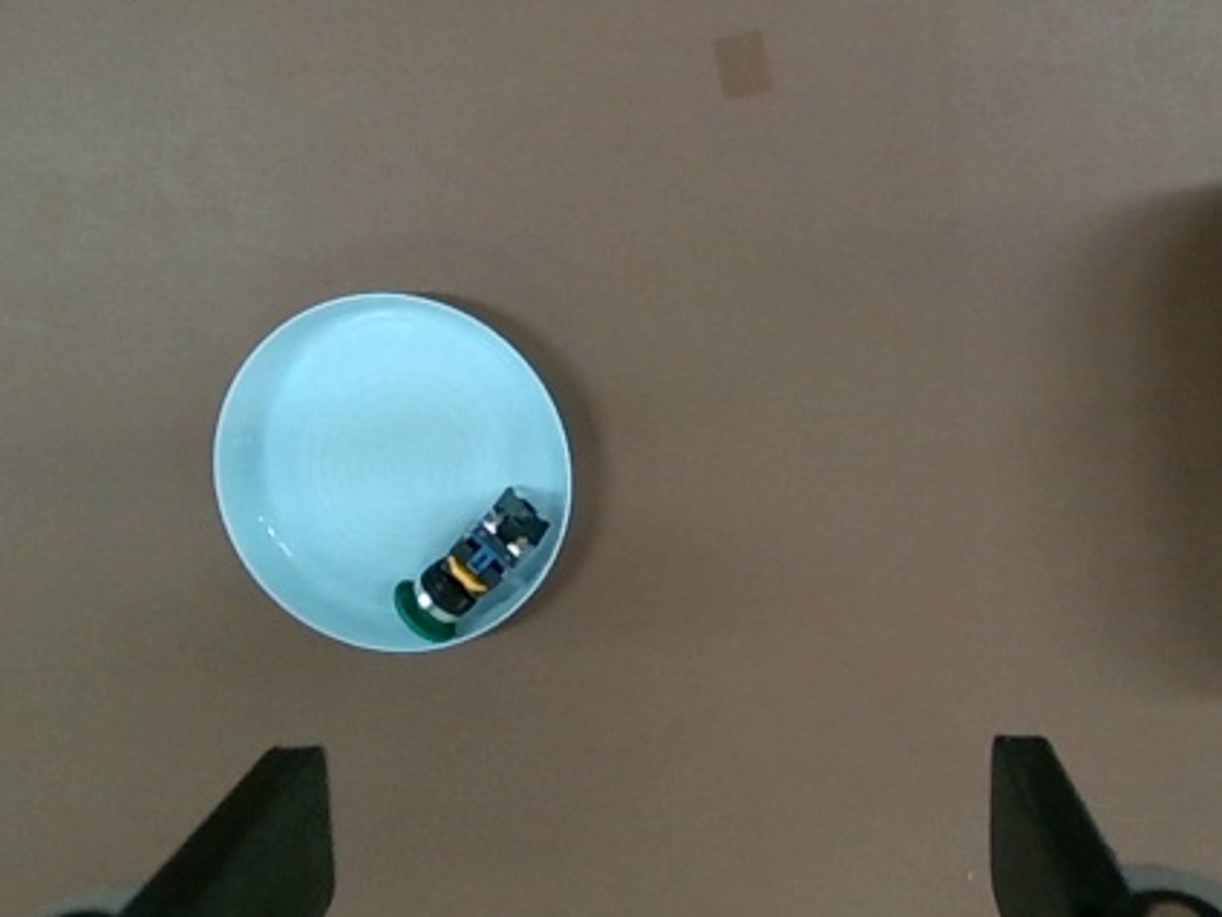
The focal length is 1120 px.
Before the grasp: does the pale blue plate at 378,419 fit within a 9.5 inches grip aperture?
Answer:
Yes.
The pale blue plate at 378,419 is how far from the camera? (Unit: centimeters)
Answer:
57.2
